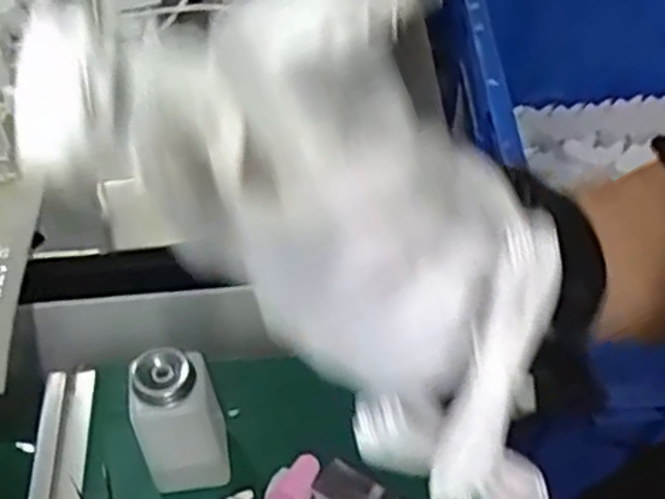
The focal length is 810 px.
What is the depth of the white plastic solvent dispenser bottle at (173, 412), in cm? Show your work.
Endpoints: (157, 348), (196, 491)
Physical span ≈ 10.0 cm
Apparent span = √((196 - 157)² + (491 - 348)²) = 148 px
Depth = focal length · physical span / apparent span = 810 · 10.0 / 148 = 54.7 cm
